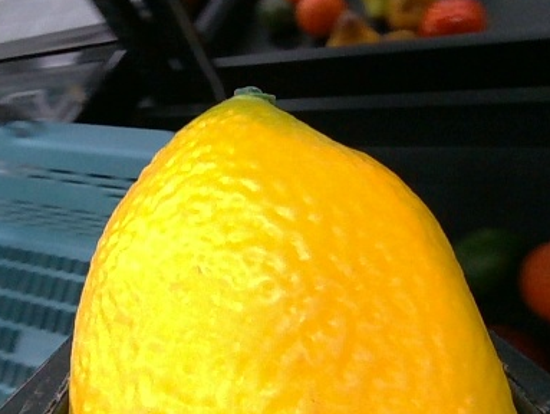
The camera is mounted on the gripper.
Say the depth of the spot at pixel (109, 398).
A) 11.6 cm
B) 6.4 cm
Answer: B
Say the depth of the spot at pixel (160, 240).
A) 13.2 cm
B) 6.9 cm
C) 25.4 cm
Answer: B
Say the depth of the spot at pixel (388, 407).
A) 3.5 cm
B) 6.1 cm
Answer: B
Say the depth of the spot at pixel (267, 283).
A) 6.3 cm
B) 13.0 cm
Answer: A
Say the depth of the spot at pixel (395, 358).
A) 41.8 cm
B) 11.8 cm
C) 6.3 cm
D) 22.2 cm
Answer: C
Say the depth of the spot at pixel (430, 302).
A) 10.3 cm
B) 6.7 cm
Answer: B
